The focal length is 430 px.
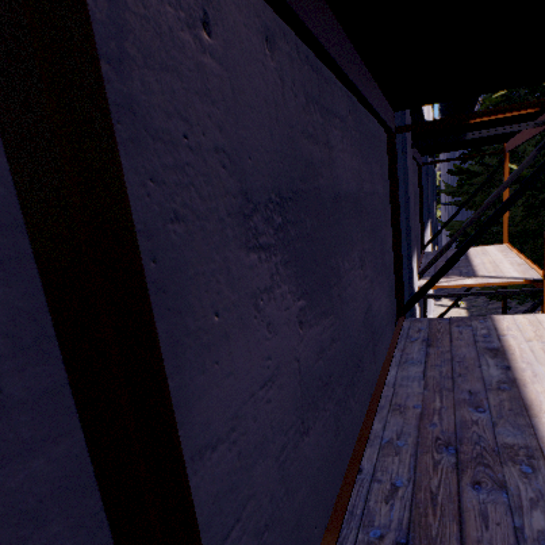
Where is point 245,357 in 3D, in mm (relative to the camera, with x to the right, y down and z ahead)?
(-81, 265, 1300)

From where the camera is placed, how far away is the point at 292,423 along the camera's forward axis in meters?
1.64

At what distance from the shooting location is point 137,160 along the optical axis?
925mm

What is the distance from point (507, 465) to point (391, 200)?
324cm

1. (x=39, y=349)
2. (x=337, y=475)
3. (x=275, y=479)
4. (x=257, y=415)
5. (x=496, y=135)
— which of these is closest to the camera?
(x=39, y=349)

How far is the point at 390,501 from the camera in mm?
1849

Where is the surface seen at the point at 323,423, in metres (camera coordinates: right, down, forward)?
(0.25, 0.75, 2.04)

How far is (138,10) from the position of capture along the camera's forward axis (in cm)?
99

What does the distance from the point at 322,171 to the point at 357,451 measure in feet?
4.96

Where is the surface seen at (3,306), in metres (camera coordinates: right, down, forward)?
(-0.37, 0.05, 0.61)

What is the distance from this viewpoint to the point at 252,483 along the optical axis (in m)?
1.27

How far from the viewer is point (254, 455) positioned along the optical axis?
1.30 meters

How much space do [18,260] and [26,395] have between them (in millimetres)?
197

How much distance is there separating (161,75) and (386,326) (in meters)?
3.74

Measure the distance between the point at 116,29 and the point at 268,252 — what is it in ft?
2.60

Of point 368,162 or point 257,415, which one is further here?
point 368,162

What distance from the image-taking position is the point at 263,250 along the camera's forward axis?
4.91 feet

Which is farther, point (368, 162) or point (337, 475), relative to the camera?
point (368, 162)

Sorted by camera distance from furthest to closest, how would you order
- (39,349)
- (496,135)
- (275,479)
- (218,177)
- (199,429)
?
(496,135) → (275,479) → (218,177) → (199,429) → (39,349)

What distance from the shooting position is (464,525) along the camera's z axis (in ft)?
5.37

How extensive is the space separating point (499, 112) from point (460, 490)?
372cm

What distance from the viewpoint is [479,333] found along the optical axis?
4026 mm

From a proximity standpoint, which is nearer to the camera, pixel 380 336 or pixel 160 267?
pixel 160 267
